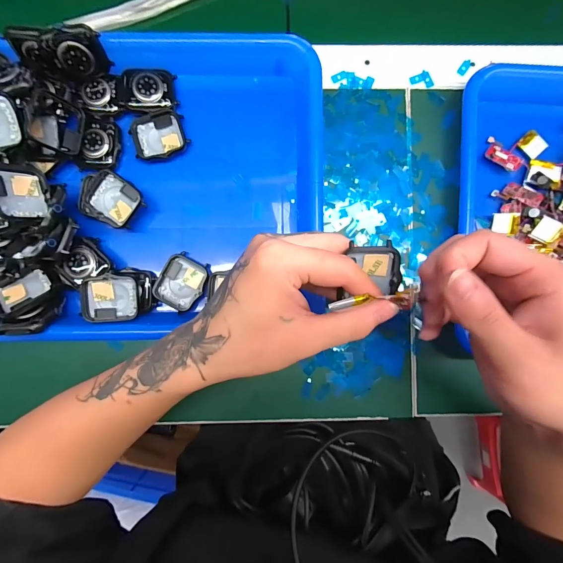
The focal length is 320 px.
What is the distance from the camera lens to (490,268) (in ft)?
0.573

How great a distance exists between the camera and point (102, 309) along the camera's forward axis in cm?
26.4

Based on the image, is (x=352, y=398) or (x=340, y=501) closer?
(x=352, y=398)

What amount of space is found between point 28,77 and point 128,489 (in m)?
0.786

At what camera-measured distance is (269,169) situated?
289 mm

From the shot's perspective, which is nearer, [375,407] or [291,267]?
[291,267]

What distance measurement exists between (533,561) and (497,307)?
24.8 cm

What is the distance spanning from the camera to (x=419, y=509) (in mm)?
332

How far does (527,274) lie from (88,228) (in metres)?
0.321

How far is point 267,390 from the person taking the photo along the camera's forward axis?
0.286 meters

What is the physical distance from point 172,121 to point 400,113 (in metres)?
0.207

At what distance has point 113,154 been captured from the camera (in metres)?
0.277

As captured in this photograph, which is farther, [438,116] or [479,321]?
[438,116]

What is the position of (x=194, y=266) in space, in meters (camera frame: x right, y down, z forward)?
(-0.077, -0.013, 0.283)

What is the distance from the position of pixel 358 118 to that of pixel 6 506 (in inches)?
15.78

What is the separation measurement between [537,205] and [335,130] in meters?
0.187

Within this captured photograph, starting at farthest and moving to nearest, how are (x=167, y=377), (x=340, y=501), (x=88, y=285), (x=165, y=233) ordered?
(x=340, y=501)
(x=165, y=233)
(x=88, y=285)
(x=167, y=377)

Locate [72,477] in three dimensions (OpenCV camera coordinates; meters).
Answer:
(-0.143, 0.134, 0.218)

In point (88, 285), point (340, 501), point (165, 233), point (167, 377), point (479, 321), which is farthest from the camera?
point (340, 501)

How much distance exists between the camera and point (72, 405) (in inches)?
8.29

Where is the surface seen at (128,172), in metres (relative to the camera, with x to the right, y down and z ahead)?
(-0.135, -0.096, 0.281)

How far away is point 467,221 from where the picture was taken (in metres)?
0.266

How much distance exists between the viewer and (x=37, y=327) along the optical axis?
24.9 cm
